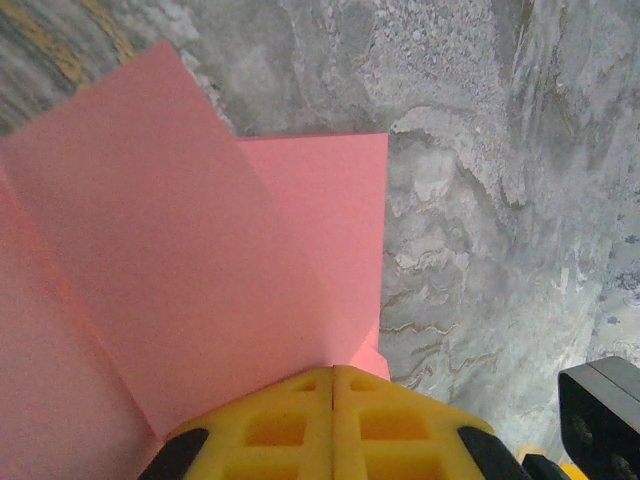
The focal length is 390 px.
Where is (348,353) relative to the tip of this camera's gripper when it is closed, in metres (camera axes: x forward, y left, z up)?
(0.006, -0.005, 0.007)

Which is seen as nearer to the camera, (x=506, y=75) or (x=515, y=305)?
(x=506, y=75)

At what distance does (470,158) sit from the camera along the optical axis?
133 mm

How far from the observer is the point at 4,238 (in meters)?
0.045

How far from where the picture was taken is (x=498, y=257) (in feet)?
0.571

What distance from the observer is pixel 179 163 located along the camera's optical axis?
0.057 metres

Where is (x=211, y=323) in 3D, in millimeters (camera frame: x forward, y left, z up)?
(67, 19, -14)

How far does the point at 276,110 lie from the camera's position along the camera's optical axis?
0.071 meters

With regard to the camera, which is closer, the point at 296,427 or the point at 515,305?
the point at 296,427

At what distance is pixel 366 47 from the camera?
85 millimetres

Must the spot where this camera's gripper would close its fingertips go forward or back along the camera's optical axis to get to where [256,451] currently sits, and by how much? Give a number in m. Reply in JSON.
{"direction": "back", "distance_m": 0.035}

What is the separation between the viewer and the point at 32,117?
1.78 inches

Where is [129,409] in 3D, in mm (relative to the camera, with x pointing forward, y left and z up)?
(60, 30, -26)

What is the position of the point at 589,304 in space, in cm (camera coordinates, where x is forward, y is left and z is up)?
(42.5, -29.0, -7.0)

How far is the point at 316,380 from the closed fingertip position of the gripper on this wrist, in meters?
0.014

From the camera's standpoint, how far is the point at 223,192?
64 mm

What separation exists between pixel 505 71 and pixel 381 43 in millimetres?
77

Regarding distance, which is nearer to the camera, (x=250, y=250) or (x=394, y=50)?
(x=250, y=250)

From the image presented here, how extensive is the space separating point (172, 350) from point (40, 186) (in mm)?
31

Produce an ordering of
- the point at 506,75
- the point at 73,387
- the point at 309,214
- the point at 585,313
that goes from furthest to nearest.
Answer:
the point at 585,313
the point at 506,75
the point at 309,214
the point at 73,387

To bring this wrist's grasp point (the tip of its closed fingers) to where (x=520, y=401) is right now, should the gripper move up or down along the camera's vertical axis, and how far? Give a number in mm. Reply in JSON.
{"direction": "down", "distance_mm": 75}

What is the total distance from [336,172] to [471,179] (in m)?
0.073

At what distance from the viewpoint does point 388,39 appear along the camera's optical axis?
0.294 ft

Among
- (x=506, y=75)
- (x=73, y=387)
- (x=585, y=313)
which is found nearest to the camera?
(x=73, y=387)

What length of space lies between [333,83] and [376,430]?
68 mm

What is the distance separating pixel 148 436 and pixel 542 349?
0.968 feet

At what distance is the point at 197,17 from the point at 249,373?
0.061 m
